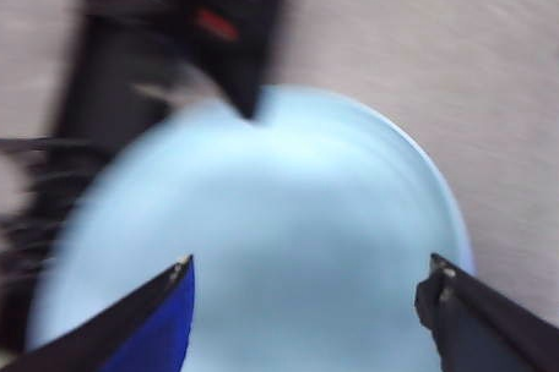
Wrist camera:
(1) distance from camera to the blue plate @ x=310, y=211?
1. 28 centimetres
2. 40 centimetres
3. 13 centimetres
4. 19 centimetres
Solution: 1.
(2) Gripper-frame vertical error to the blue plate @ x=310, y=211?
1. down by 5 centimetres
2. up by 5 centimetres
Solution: 1.
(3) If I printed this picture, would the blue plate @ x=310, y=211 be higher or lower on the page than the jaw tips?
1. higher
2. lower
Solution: 1.
